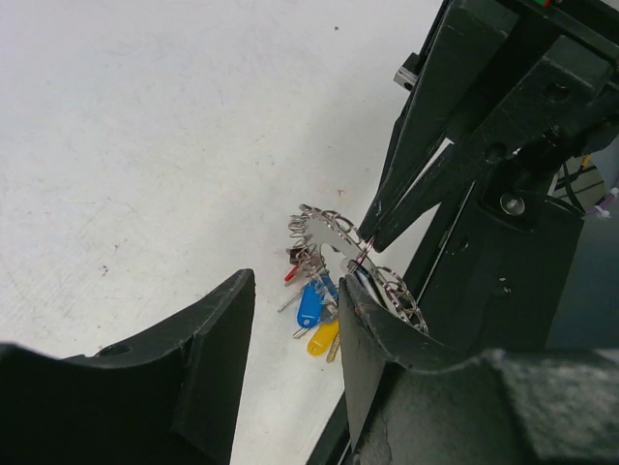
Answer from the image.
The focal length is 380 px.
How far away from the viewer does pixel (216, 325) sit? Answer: 0.091 m
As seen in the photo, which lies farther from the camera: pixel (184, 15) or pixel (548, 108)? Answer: pixel (184, 15)
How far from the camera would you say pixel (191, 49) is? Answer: 0.498 m
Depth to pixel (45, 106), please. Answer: 0.449 m
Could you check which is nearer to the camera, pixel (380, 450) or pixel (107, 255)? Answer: pixel (380, 450)
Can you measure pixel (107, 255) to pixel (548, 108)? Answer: 0.393 m
